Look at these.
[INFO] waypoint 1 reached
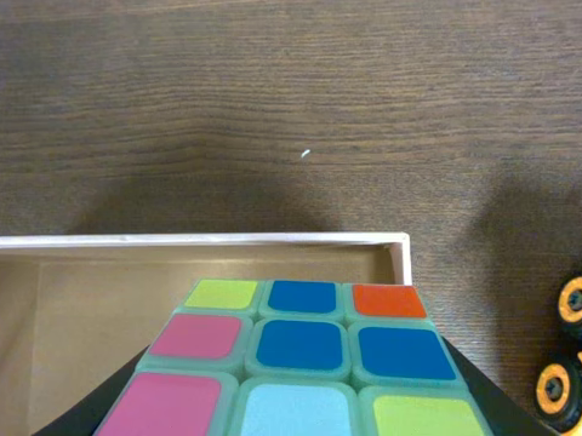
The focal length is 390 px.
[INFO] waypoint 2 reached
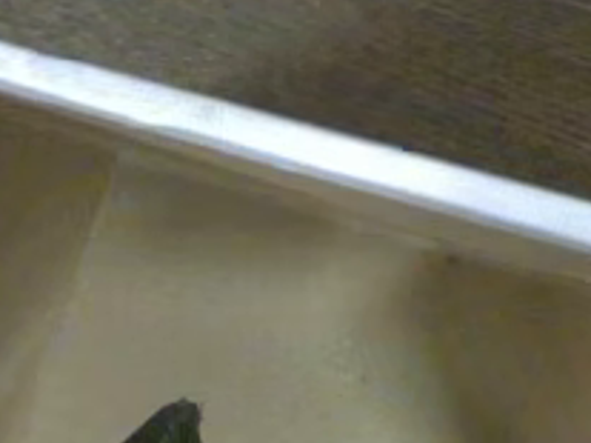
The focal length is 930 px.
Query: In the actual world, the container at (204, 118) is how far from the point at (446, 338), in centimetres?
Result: Best guess: 9.9 centimetres.
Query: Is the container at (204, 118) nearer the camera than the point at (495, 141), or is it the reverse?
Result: Should be the container at (204, 118).
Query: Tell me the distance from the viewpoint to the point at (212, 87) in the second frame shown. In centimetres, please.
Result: It's about 17.1 centimetres away.
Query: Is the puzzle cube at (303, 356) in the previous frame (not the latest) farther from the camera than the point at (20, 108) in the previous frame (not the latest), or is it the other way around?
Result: The point at (20, 108) in the previous frame (not the latest).
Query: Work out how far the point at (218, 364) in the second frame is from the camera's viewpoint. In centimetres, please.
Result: 16.8 centimetres.
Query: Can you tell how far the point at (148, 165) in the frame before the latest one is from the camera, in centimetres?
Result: I'd estimate 22.7 centimetres.
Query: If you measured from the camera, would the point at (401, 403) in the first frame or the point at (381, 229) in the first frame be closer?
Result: The nearer one is the point at (401, 403) in the first frame.
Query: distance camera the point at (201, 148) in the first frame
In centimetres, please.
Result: The camera is 22.7 centimetres from the point at (201, 148) in the first frame.
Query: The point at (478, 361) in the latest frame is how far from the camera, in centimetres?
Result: 15.9 centimetres or so.
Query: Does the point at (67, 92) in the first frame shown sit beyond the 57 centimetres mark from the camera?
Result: Nope
